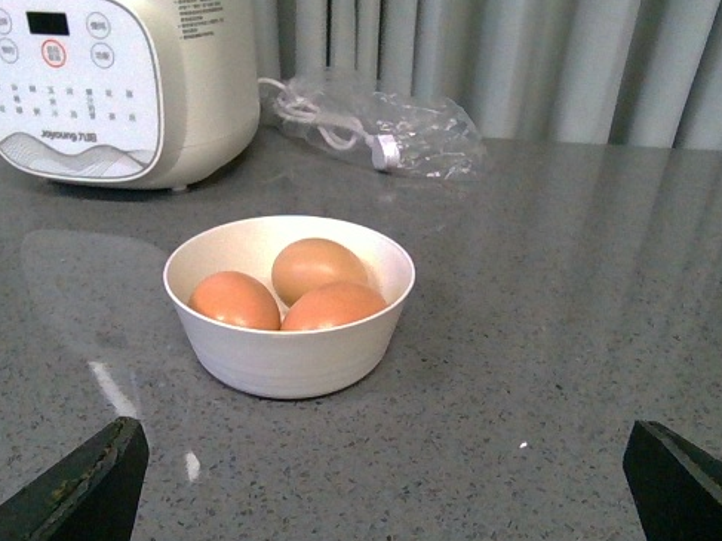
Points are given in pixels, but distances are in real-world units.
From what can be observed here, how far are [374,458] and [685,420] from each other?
0.479 feet

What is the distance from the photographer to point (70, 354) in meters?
0.291

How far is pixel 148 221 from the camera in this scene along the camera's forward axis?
45.2 cm

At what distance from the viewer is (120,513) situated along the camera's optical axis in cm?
8.7

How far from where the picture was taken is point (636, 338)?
33.2 cm

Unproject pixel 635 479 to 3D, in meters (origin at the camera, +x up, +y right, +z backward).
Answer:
(-0.035, 0.046, -0.099)

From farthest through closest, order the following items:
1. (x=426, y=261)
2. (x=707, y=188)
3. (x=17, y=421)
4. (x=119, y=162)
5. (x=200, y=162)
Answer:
1. (x=707, y=188)
2. (x=200, y=162)
3. (x=119, y=162)
4. (x=426, y=261)
5. (x=17, y=421)

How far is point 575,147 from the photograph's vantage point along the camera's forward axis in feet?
2.292

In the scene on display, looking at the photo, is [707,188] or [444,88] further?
[444,88]

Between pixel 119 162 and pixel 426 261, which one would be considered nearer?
pixel 426 261

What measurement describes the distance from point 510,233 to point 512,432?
0.758ft

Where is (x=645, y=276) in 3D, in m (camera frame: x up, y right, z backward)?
(-0.004, 0.190, -0.404)

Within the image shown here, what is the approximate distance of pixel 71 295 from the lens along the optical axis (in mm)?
346

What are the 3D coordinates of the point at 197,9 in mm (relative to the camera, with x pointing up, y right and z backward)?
(190, -119, -432)

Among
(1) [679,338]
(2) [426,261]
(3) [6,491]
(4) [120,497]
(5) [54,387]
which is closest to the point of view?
(4) [120,497]

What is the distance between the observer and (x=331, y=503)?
21.7cm

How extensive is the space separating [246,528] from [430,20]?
58.5 cm

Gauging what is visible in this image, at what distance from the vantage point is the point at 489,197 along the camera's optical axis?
53.4cm

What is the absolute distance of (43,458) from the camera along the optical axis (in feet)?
0.746

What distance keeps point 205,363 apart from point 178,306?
37mm

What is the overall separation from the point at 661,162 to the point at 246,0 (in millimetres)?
460

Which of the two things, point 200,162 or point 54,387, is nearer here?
point 54,387
